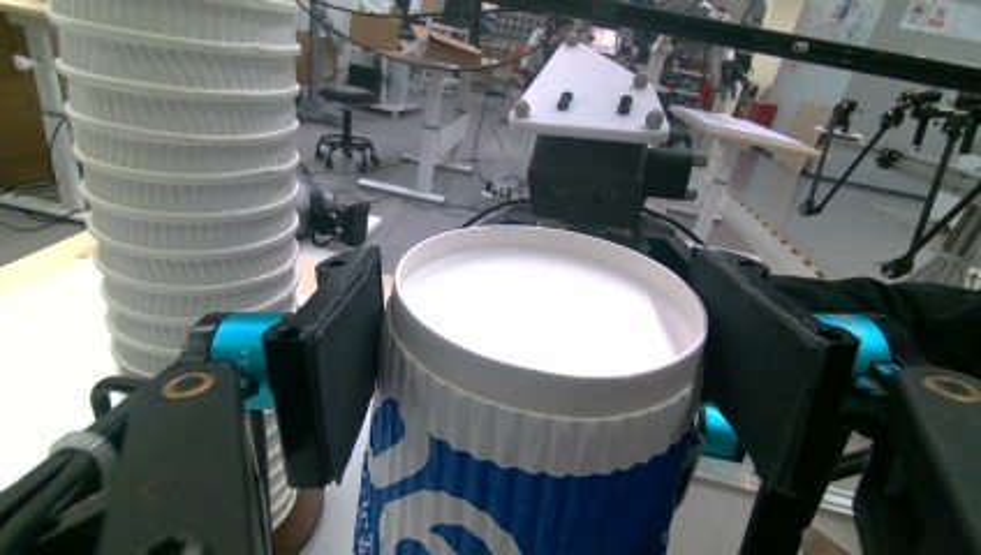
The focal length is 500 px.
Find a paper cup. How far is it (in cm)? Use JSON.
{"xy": [535, 398], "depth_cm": 7.3}
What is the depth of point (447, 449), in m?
0.080
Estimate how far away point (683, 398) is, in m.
0.081
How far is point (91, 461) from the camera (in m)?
0.063
